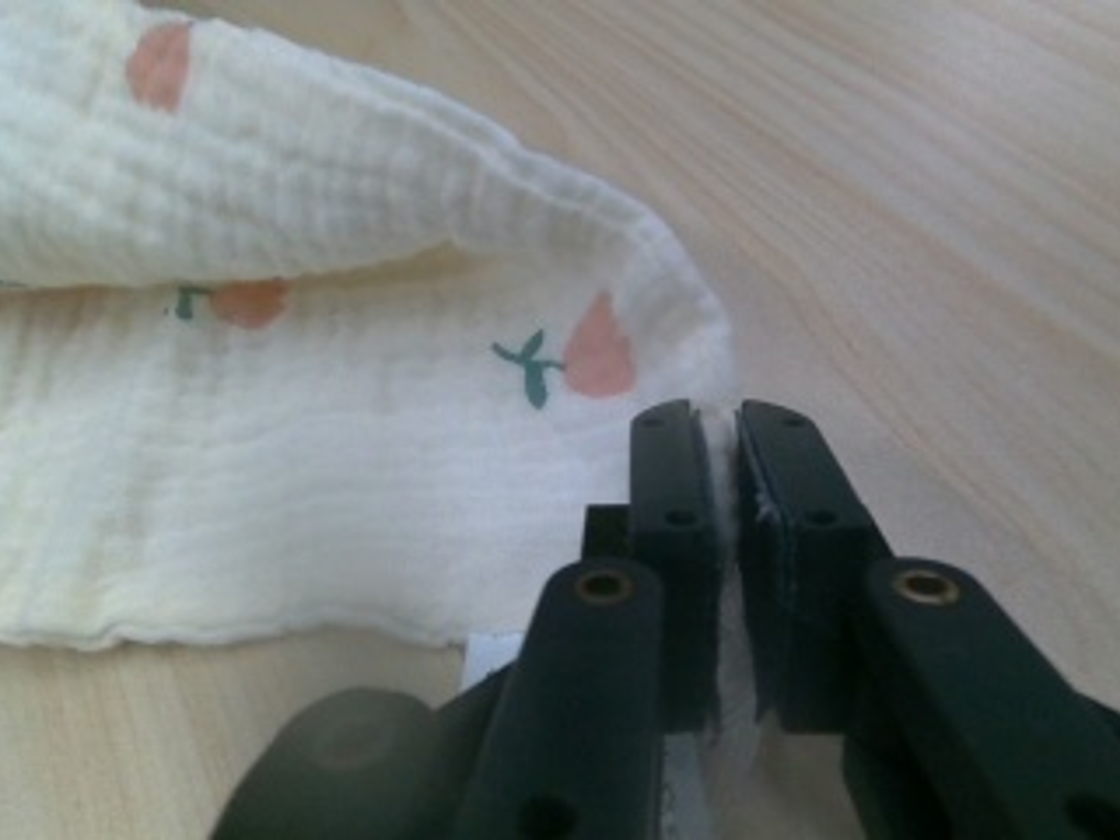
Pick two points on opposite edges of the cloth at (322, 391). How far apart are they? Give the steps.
Actual size: about 7.4 cm
Opposite edges: (322, 57), (322, 621)
Apparent size = 621 - 57 = 564 px
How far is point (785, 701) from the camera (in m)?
0.075
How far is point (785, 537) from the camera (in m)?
0.074
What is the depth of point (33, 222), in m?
0.115
